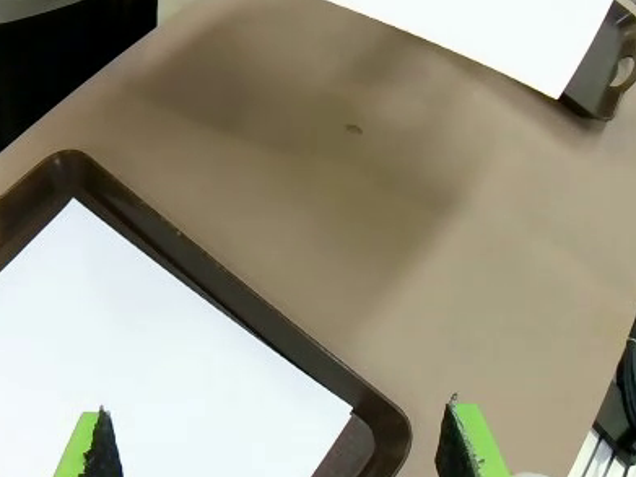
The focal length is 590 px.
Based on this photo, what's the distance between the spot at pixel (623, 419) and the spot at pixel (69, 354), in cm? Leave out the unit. 64.5
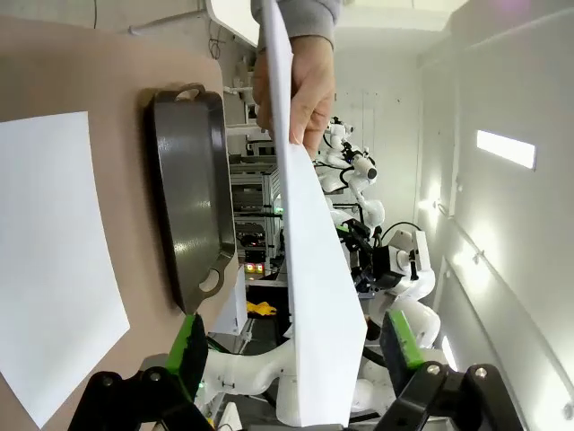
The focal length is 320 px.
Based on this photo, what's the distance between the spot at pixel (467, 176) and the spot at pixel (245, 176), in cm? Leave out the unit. 277.9
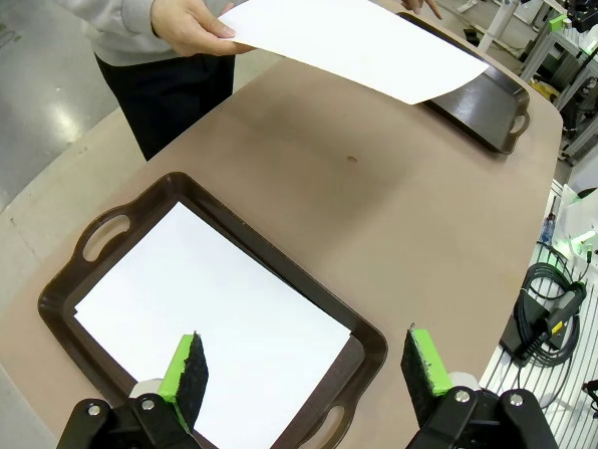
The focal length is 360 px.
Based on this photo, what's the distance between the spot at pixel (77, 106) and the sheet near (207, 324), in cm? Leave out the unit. 174.9
